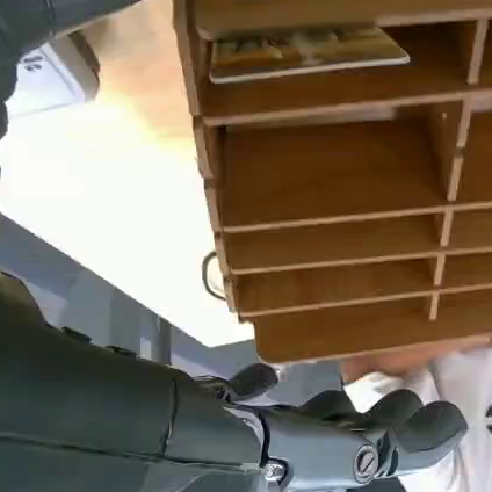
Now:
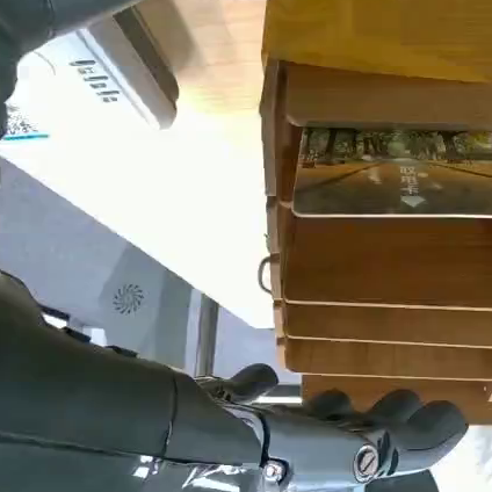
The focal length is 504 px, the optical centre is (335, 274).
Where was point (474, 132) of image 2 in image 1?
[361, 29]
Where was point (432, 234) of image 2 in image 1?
[349, 159]
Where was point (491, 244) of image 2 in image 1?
[402, 160]
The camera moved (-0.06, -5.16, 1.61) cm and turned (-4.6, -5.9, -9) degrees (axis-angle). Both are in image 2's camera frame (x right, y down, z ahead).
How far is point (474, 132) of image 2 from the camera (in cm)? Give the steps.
Same point in image 1: (361, 29)
Lens distortion: small
With the camera's turn undone = (361, 29) rotated by (4.6, 5.9, 9) degrees = (459, -15)
Parallax in y = -15 - 132 = -147 px
Pixels from centre = -15 - 274 = -289 px
Depth = (focal length × move down - pixels from centre × move ahead) / parallax = (504 × (-5.16) - (-289) × 1.61) / (-147) = (-2600.64 - (-465.29)) / (-147) = -2135.35 / (-147) = 14.5 cm
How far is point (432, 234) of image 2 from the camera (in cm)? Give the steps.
Same point in image 1: (349, 159)
Lens distortion: small
With the camera's turn undone = (349, 159) rotated by (4.6, 5.9, 9) degrees = (424, 122)
Parallax in y = 122 - 234 = -112 px
Pixels from centre = 122 - 274 = -152 px
Depth = (focal length × move down - pixels from centre × move ahead) / parallax = (504 × (-5.16) - (-152) × 1.61) / (-112) = (-2600.64 - (-244.72)) / (-112) = -2355.92 / (-112) = 21.0 cm
